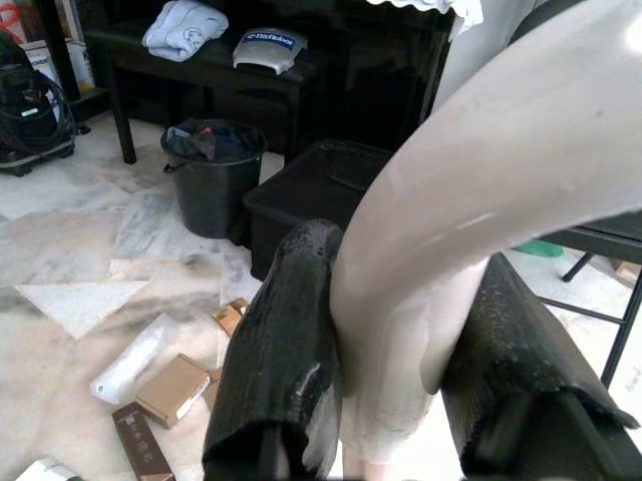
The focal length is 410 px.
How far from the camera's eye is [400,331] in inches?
2.42

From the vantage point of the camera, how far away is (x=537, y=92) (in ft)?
0.23

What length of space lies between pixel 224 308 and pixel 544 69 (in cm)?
94.2

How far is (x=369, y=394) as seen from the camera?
74 mm

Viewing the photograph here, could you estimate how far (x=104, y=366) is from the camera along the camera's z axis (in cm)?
83.0

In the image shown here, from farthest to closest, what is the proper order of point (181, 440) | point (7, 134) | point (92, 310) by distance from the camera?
point (7, 134) > point (92, 310) > point (181, 440)

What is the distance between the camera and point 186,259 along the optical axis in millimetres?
1078

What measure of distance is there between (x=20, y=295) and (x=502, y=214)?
3.741 ft

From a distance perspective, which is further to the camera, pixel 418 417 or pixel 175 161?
pixel 175 161

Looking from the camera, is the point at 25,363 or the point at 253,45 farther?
the point at 253,45

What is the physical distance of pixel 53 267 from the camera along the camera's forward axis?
1004 mm

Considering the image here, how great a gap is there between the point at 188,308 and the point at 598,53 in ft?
3.23

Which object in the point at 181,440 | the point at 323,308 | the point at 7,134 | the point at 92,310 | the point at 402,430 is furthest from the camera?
the point at 7,134

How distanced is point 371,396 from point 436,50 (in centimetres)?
116.6

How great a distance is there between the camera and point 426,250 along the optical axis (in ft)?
0.24

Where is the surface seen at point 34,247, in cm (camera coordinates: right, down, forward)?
(-75.4, 3.8, 104.8)

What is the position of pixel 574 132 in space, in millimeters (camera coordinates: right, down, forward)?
(41, -16, 65)

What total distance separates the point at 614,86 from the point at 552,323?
0.04 m

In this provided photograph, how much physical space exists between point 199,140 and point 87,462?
73.0 cm

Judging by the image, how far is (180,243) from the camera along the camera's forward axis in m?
1.13

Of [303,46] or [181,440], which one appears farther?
[303,46]

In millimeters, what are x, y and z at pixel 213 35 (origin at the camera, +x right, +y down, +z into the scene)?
(-310, -559, 1138)

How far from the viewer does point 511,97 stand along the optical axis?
7.2cm
